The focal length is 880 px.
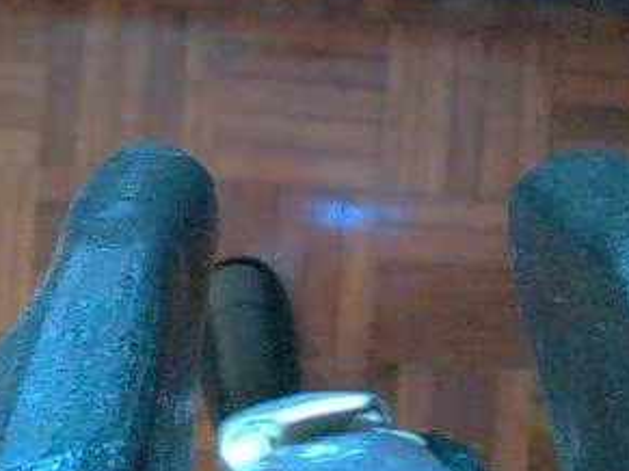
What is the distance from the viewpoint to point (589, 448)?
8.5cm

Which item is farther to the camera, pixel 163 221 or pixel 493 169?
pixel 493 169

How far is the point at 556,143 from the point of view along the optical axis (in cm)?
67.8

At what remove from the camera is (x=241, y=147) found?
667mm

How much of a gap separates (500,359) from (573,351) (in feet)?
2.062

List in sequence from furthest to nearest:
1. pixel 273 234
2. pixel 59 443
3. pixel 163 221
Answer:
pixel 273 234 > pixel 163 221 > pixel 59 443

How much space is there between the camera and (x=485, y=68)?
0.670m

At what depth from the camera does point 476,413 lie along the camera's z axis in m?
0.702

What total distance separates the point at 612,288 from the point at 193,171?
4.5cm

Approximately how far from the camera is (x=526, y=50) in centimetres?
66.9

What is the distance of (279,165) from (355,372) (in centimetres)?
17.2

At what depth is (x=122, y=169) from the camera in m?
0.091

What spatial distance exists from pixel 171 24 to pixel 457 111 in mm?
230

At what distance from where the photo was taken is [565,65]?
0.671m

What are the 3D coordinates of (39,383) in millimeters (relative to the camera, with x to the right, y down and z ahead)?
(-19, 10, 62)

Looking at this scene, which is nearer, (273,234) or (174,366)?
(174,366)

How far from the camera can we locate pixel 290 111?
66.6 centimetres

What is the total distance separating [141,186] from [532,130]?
62.4cm

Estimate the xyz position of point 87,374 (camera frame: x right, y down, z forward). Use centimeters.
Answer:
(-1.6, 1.0, 6.2)

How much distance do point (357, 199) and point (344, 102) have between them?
0.249ft

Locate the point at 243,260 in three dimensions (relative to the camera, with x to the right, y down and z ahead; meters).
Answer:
(-0.053, 0.018, 0.670)

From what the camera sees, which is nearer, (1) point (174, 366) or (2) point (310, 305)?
(1) point (174, 366)

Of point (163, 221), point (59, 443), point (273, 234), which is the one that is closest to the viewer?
point (59, 443)
